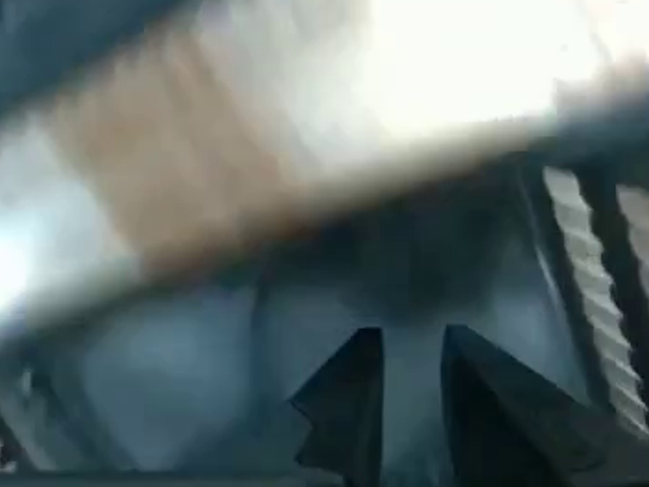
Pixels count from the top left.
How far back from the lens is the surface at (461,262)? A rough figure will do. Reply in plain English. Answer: It's 127 mm away.
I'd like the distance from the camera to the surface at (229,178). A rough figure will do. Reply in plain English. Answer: 120 mm or so.
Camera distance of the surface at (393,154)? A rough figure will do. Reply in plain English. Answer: I'd say 116 mm.
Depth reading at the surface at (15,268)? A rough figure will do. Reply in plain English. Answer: About 131 mm from the camera.
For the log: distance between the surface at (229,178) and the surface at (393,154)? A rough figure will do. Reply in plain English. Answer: They're about 33 mm apart.
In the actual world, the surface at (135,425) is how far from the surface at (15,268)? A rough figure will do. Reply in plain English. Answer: Looks like 45 mm.
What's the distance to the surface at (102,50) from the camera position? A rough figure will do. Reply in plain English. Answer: The surface at (102,50) sits about 114 mm away.
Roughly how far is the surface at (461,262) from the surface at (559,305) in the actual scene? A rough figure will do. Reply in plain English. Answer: Around 24 mm.
